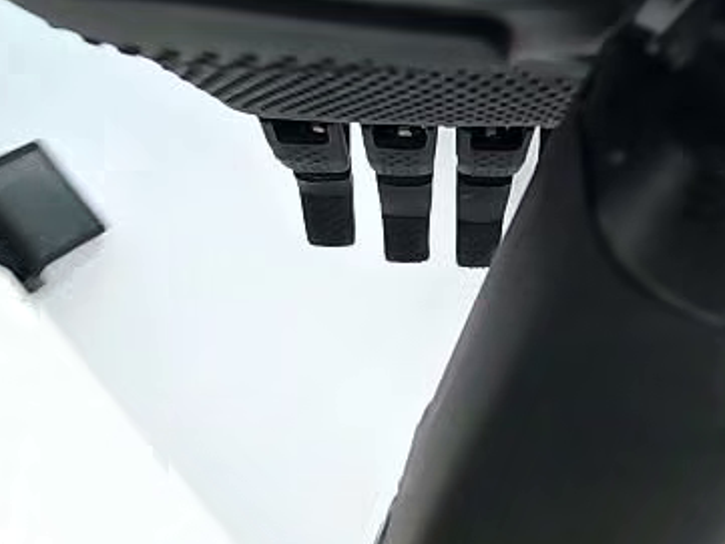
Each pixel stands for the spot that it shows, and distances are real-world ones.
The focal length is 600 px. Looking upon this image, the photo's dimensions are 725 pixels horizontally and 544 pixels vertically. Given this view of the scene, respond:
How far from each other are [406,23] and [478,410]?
3.9cm

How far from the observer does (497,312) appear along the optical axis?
0.205ft

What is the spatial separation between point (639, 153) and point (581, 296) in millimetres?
14

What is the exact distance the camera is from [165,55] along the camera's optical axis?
0.224ft

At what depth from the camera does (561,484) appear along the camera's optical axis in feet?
0.200

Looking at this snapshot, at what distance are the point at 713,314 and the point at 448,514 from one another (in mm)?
38

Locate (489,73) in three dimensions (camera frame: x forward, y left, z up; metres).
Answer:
(0.065, -0.014, 0.022)

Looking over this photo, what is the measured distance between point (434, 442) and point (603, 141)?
40 millimetres

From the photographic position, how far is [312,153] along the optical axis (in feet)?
0.456

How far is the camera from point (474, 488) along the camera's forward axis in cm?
6.6

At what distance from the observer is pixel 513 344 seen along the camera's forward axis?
0.196 feet

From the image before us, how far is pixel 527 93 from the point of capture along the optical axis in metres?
0.070

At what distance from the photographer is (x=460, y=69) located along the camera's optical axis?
6.3cm

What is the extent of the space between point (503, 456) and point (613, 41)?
0.139 feet

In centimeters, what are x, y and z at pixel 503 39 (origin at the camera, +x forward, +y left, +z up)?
(5.4, -1.3, 2.1)

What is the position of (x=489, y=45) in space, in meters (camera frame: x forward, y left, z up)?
(0.055, -0.012, 0.021)

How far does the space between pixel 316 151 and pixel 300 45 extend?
0.077 meters

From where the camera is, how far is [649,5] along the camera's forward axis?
1.87 inches
